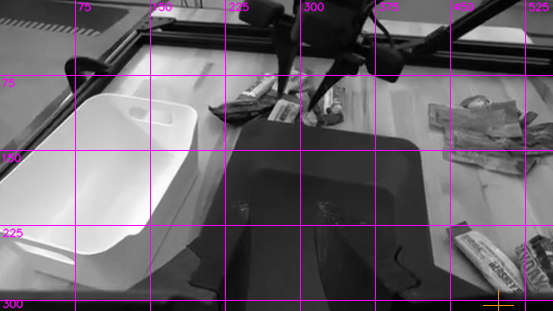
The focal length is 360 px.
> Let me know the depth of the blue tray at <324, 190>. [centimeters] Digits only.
40.7
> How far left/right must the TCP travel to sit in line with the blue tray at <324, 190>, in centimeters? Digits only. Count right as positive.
7.3
